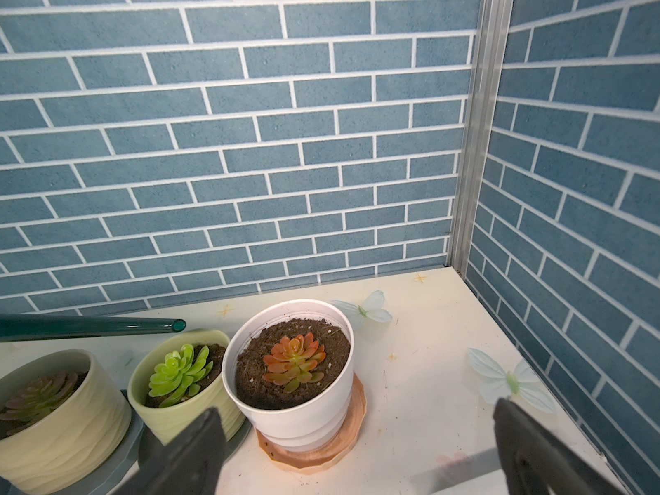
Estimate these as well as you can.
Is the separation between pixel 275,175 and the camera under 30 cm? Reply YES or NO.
NO
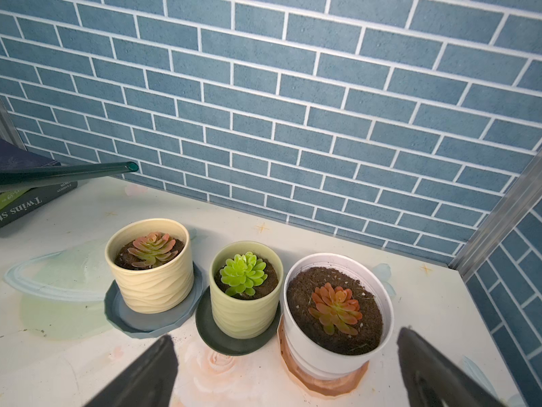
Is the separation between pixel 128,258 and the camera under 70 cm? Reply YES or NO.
YES
